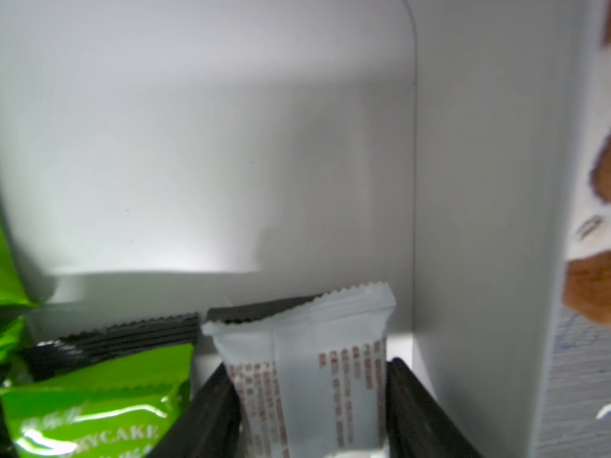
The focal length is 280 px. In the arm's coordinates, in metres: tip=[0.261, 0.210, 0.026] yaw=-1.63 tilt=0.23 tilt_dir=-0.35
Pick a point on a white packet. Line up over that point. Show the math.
White packet: pixel (320, 397)
Where the gripper would land: (323, 370)
Error right in the image ≈ -0.002 m
Error up in the image ≈ 0.008 m (as if seen from straight overhead; perspective puts the point's pixel below the landing spot)
Image right, in the arm's axes = (cos(yaw), sin(yaw)) = (cos(-1.63), sin(-1.63)) = (-0.059, -0.998)
Image up, in the arm's axes = (-sin(yaw), cos(yaw)) = (0.998, -0.059)
Move = error right · image right + error up · image up = -0.002 · (-0.059, -0.998) + 0.008 · (0.998, -0.059) = (0.008, 0.002) m
Target = tip + move = (0.261, 0.210) + (0.008, 0.002) = (0.269, 0.212) m
Length of the move = √(0.008² + 0.002²) = 0.008 m
Already lined up (within 0.02 m)? 0.008 < 0.02, so yes
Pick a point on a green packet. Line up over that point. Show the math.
Green packet: pixel (102, 410)
Where the gripper would land: (323, 370)
Error right in the image ≈ -0.062 m
Error up in the image ≈ 0.004 m
Image right, in the arm's axes = (cos(yaw), sin(yaw)) = (cos(-1.63), sin(-1.63)) = (-0.059, -0.998)
Image up, in the arm's axes = (-sin(yaw), cos(yaw)) = (0.998, -0.059)
Move = error right · image right + error up · image up = -0.062 · (-0.059, -0.998) + 0.004 · (0.998, -0.059) = (0.008, 0.062) m
Target = tip + move = (0.261, 0.210) + (0.008, 0.062) = (0.269, 0.272) m
Length of the move = √(0.008² + 0.062²) = 0.063 m
Already lined up (within 0.02 m)? 0.063 ≥ 0.02, so no
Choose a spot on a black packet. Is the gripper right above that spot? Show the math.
Black packet: pixel (67, 353)
Where the gripper would land: (323, 370)
Error right in the image ≈ -0.085 m
Error up in the image ≈ 0.007 m
Image right, in the arm's axes = (cos(yaw), sin(yaw)) = (cos(-1.63), sin(-1.63)) = (-0.059, -0.998)
Image up, in the arm's axes = (-sin(yaw), cos(yaw)) = (0.998, -0.059)
Move = error right · image right + error up · image up = -0.085 · (-0.059, -0.998) + 0.007 · (0.998, -0.059) = (0.012, 0.084) m
Target = tip + move = (0.261, 0.210) + (0.012, 0.084) = (0.273, 0.294) m
Length of the move = √(0.012² + 0.084²) = 0.085 m
Lined up (within 0.02 m)? 0.085 ≥ 0.02, so no
